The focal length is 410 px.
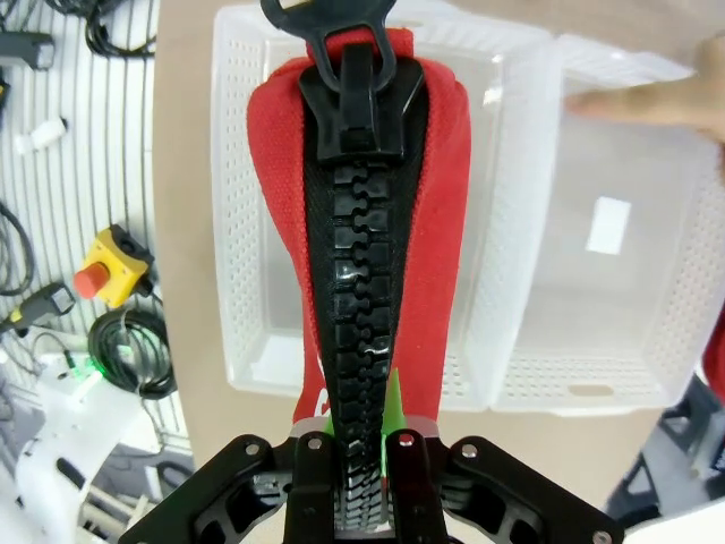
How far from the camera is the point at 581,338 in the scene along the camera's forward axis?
1.198 ft

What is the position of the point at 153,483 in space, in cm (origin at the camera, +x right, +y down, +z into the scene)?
(-116.0, 113.0, 186.7)

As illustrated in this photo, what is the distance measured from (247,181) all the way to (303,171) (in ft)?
0.743

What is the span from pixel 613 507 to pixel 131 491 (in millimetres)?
2543

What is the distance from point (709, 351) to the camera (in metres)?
0.399

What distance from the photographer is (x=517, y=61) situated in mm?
252

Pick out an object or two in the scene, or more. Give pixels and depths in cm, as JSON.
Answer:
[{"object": "black zip", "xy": [360, 285], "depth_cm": 9.0}]

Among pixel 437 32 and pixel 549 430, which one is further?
pixel 549 430

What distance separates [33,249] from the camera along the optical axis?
1.637 ft

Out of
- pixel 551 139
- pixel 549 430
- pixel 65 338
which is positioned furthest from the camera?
pixel 65 338

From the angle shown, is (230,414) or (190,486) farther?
(230,414)

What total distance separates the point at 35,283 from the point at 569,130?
753 millimetres

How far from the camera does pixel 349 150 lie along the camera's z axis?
83 millimetres

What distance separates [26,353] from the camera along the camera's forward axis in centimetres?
57.1

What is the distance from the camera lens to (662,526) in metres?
0.545

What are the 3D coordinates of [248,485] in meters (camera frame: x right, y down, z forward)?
(-0.030, 0.053, 0.094)

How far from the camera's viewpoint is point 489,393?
305mm

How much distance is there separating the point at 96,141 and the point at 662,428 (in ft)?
6.651
